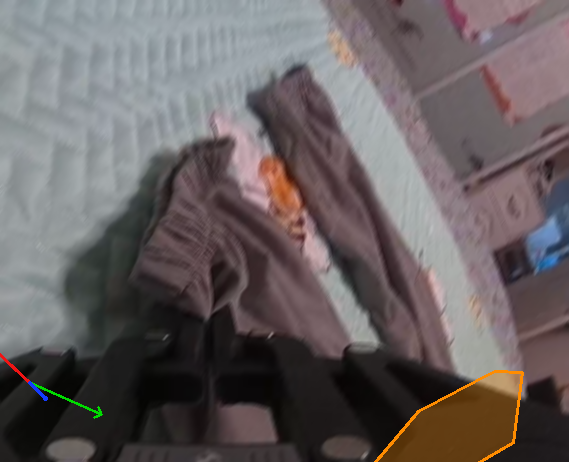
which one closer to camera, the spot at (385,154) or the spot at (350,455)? The spot at (350,455).
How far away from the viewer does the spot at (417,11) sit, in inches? Approx. 86.5 inches.
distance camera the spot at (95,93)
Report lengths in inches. Approx. 7.9 inches.
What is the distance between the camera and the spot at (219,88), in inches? Approx. 12.6 inches.
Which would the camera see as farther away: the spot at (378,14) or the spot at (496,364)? The spot at (378,14).
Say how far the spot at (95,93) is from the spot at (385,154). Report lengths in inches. Approx. 22.4 inches.
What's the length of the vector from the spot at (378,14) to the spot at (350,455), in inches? Approx. 99.9 inches.
